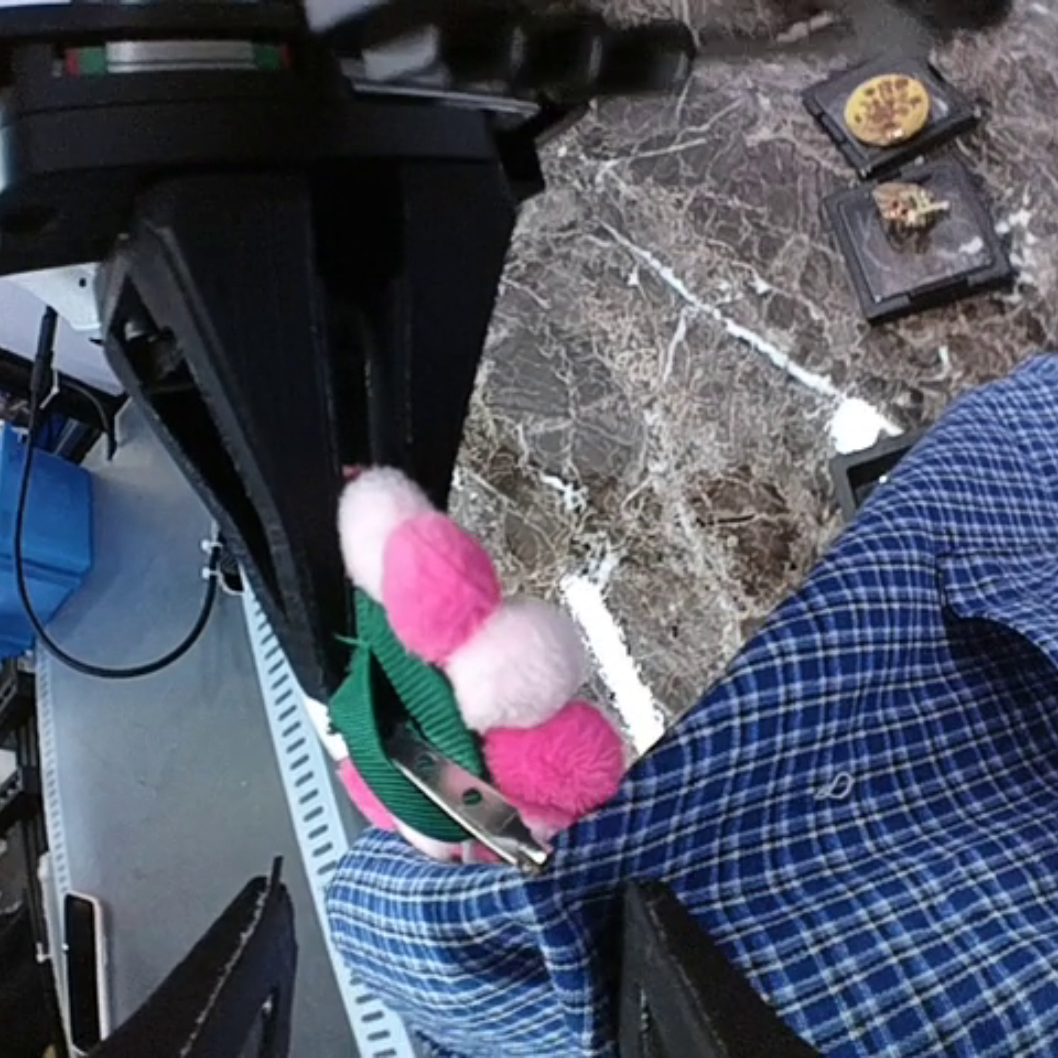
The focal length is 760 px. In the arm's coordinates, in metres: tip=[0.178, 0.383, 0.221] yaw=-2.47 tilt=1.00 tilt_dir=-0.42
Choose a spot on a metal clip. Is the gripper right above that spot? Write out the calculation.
Metal clip: pixel (468, 799)
Going straight down, the gripper lands at: (462, 912)
Error right in the image ≈ 0.007 m
Error up in the image ≈ 0.016 m
Image right, in the arm's axes = (cos(yaw), sin(yaw)) = (cos(-2.47), sin(-2.47)) = (-0.783, -0.622)
Image up, in the arm's axes = (-sin(yaw), cos(yaw)) = (0.622, -0.783)
Move = error right × image right + error up × image up = 0.007 × (-0.783, -0.622) + 0.016 × (0.622, -0.783) = (0.004, -0.017) m
Goal = tip + move = (0.178, 0.383) + (0.004, -0.017) = (0.182, 0.366) m
Distance to move = √(0.004² + (-0.017)²) = 0.017 m
Lined up (within 0.02 m)? 0.017 < 0.02, so yes
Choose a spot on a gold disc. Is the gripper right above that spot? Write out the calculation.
Gold disc: pixel (889, 109)
Going straight down, the gripper lands at: (462, 912)
Error right in the image ≈ 0.123 m
Error up in the image ≈ 0.299 m
Image right, in the arm's axes = (cos(yaw), sin(yaw)) = (cos(-2.47), sin(-2.47)) = (-0.783, -0.622)
Image up, in the arm's axes = (-sin(yaw), cos(yaw)) = (0.622, -0.783)
Move = error right × image right + error up × image up = 0.123 × (-0.783, -0.622) + 0.299 × (0.622, -0.783) = (0.090, -0.311) m
Goal = tip + move = (0.178, 0.383) + (0.090, -0.311) = (0.268, 0.072) m
Distance to move = √(0.090² + (-0.311)²) = 0.324 m
Lined up (within 0.02 m)? 0.324 ≥ 0.02, so no
